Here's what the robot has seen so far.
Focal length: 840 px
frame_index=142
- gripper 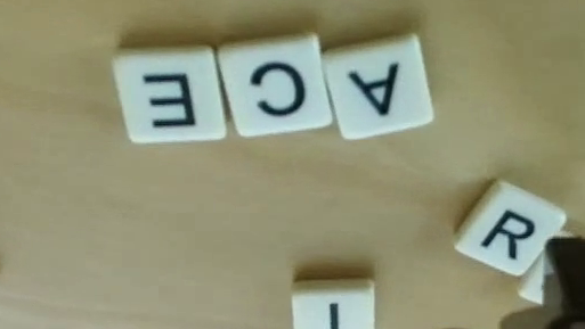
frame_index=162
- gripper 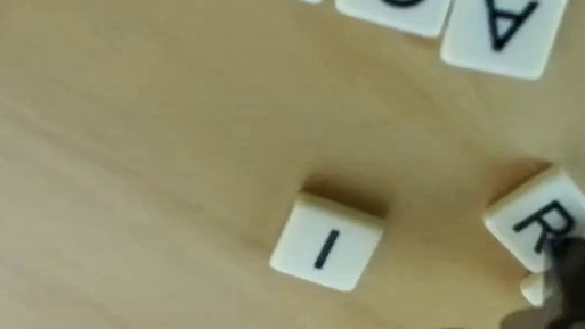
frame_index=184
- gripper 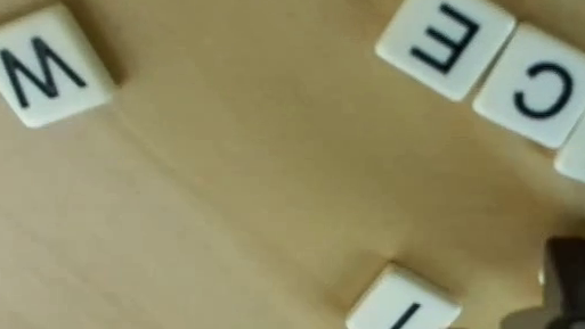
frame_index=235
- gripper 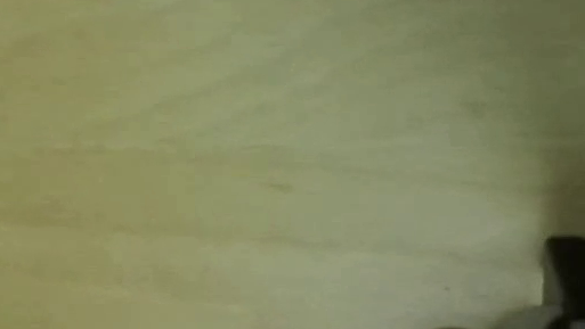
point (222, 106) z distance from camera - 6.8 inches
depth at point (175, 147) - 7.0 inches
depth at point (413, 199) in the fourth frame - 6.7 inches
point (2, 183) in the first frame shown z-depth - 7.1 inches
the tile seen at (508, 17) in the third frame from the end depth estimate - 5.5 inches
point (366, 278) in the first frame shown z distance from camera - 7.5 inches
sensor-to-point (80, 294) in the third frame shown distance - 7.5 inches
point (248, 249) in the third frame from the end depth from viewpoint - 7.0 inches
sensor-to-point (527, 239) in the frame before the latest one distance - 6.6 inches
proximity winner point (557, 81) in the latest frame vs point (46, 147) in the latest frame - point (557, 81) in the latest frame
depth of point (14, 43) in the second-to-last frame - 6.2 inches
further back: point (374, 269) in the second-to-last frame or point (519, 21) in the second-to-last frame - point (374, 269) in the second-to-last frame
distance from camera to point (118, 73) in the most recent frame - 6.9 inches
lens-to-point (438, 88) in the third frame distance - 5.8 inches
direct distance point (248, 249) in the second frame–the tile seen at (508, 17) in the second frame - 2.9 inches
